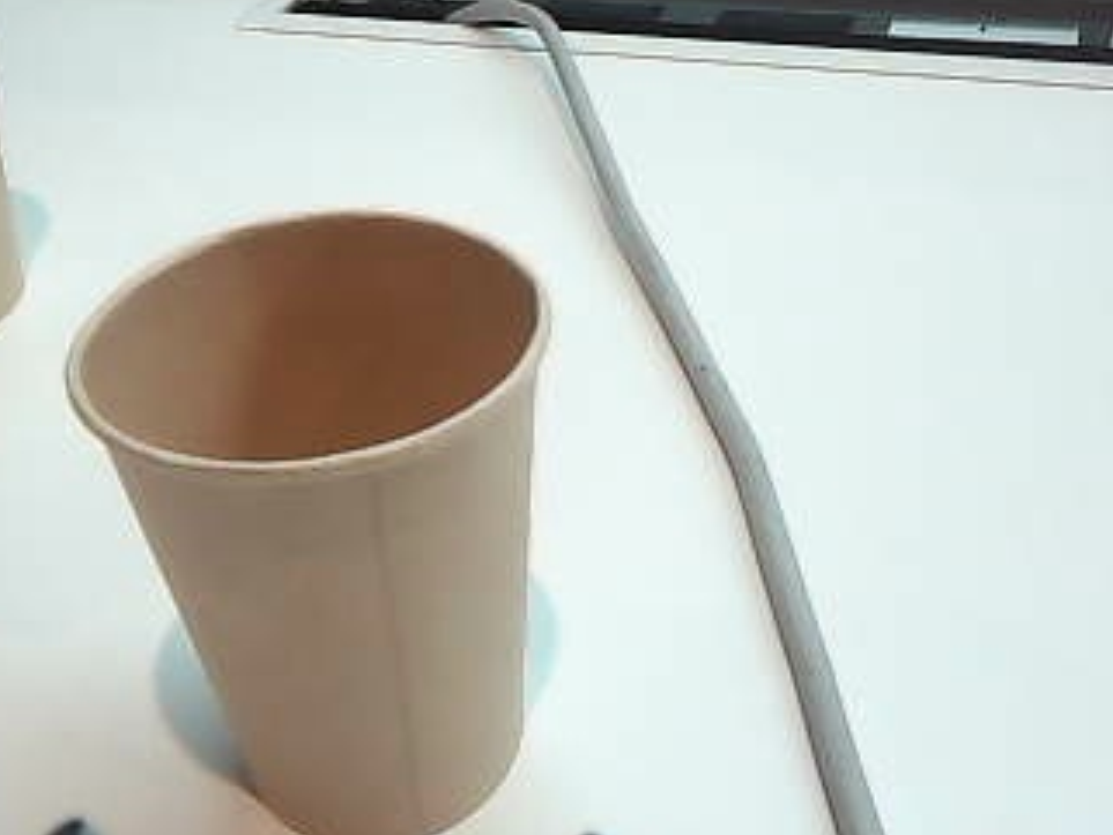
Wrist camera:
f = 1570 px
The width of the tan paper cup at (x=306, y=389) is 62 millimeters.
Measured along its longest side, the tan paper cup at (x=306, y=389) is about 106 millimeters.
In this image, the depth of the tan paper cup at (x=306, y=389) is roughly 292 millimeters.
